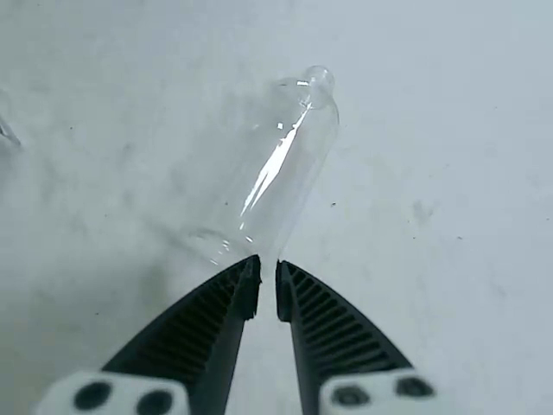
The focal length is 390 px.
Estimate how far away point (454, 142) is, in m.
0.271
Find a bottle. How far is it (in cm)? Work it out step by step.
Location: (271, 166)
Opposite edges: (226, 154), (307, 192)
Apparent size = √((307 − 226)² + (192 − 154)²) = 89 px
Physical size ≈ 4.9 cm
Depth = focal length × physical size ÷ apparent size = 390 × 4.9 ÷ 89 = 21.5 cm
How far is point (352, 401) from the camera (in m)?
0.074
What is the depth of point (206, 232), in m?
0.190
